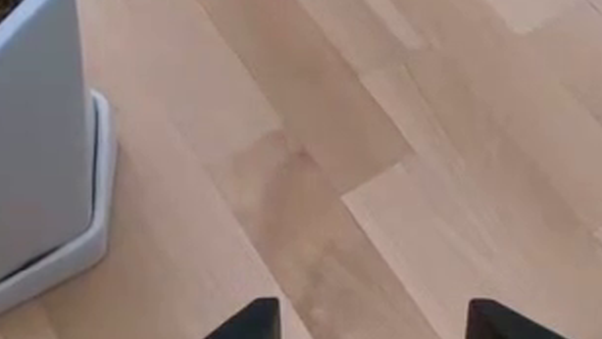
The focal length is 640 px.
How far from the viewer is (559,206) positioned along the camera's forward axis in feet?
1.008

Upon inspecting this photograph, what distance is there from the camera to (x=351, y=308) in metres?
0.280

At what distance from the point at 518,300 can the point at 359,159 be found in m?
0.101

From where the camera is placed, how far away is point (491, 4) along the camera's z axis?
367 mm

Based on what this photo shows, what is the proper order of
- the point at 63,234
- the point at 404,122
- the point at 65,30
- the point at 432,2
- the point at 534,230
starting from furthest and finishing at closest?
1. the point at 432,2
2. the point at 404,122
3. the point at 534,230
4. the point at 63,234
5. the point at 65,30

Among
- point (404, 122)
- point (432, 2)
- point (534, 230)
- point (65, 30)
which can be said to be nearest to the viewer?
point (65, 30)

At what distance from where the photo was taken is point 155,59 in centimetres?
34.2

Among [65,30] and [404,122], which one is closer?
[65,30]

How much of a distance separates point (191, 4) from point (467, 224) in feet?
0.632

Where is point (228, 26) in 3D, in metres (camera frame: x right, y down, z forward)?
(-0.039, -0.078, 0.354)

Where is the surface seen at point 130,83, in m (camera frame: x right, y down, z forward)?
(-0.088, -0.044, 0.334)

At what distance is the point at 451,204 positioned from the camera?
1.004 ft

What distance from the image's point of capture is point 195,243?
29.3 centimetres

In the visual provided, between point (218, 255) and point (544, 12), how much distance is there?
0.762 ft

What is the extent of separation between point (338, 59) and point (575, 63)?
13.2 centimetres

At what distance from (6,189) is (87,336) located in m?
0.093

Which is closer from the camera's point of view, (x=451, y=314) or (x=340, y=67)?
(x=451, y=314)

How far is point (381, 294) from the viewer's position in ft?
0.930

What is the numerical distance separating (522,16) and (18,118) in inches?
11.07

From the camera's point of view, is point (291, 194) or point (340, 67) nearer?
point (291, 194)

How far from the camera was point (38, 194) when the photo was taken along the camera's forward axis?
22.3 centimetres

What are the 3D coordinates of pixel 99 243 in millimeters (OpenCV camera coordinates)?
(-87, 32, 274)

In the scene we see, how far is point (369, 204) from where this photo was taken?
305 millimetres
